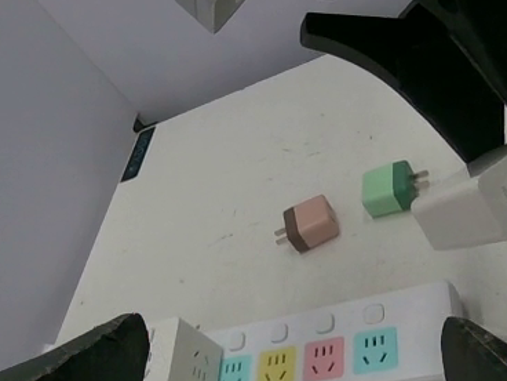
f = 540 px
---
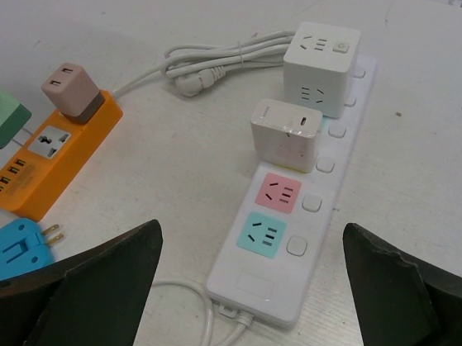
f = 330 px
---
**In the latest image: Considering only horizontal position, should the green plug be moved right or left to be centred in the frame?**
right

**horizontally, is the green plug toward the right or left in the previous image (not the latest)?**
right

